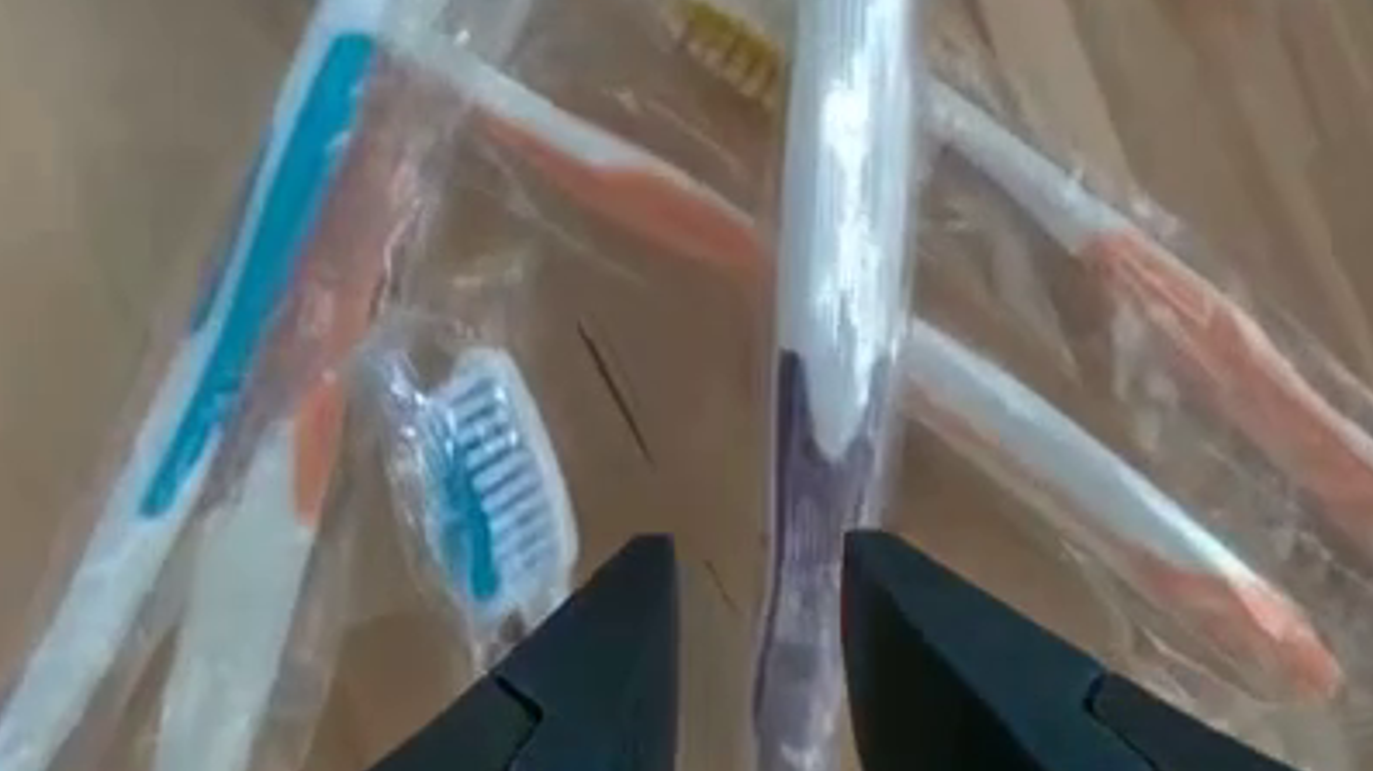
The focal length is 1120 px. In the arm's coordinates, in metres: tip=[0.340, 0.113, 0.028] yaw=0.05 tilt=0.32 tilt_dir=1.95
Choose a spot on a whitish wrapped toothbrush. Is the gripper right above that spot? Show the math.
Whitish wrapped toothbrush: at (838, 278)
Spot straight below the gripper: (779, 533)
Offset right in the picture ~ 0.006 m
Offset up in the picture ~ 0.029 m
Picture right, in the arm's axes = (cos(yaw), sin(yaw)) = (cos(0.05), sin(0.05)) = (0.999, 0.050)
Picture up, in the arm's axes = (-sin(yaw), cos(yaw)) = (-0.050, 0.999)
Move = offset right * picture right + offset up * picture up = 0.006 * (0.999, 0.050) + 0.029 * (-0.050, 0.999) = (0.005, 0.029) m
Target = tip + move = (0.340, 0.113) + (0.005, 0.029) = (0.345, 0.142) m
Distance to move = sqrt(0.005**2 + 0.029**2) = 0.029 m
Lined up (within 0.02 m)? 0.029 >= 0.02, so no
